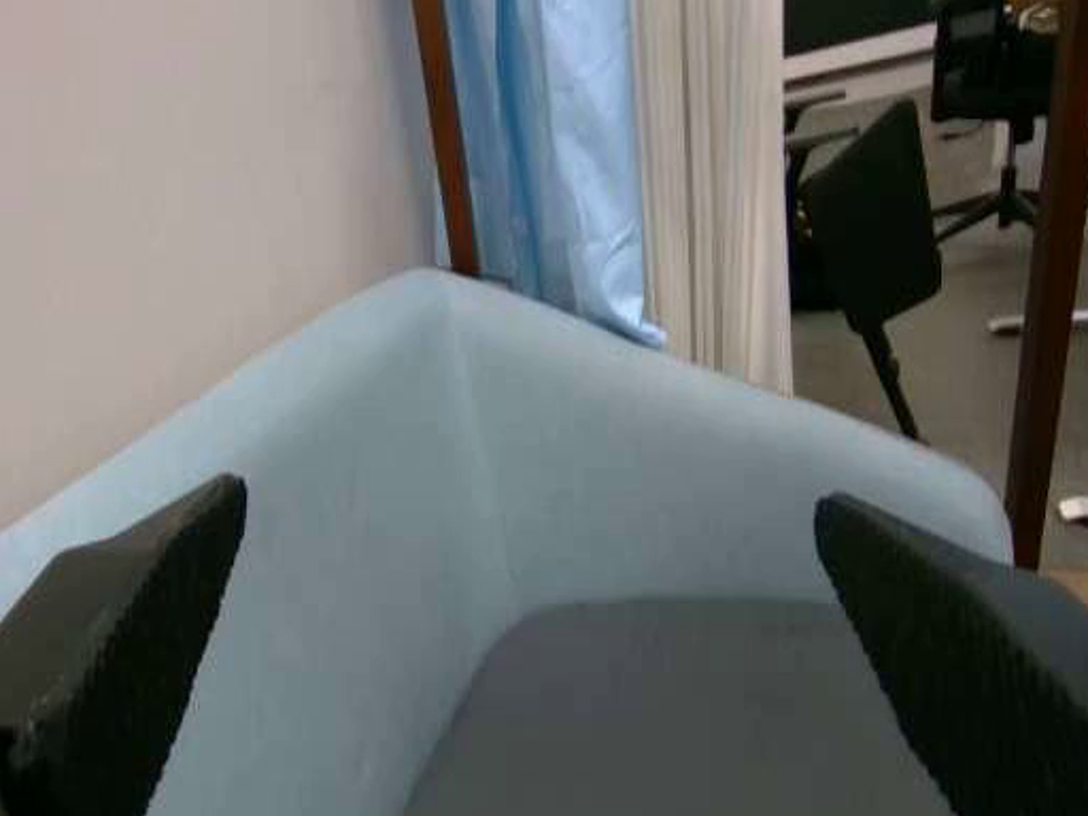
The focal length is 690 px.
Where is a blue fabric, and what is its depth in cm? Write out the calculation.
Location: (540, 56)
Edge pixels: (471, 177), (635, 160)
Apparent size = √((635 - 471)² + (177 - 160)²) = 165 px
Real size ≈ 22.9 cm
Depth = focal length · real size / apparent size = 690 · 22.9 / 165 = 95.8 cm
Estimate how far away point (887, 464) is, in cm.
70.6
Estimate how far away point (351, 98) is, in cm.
90.6
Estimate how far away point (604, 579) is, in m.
0.879
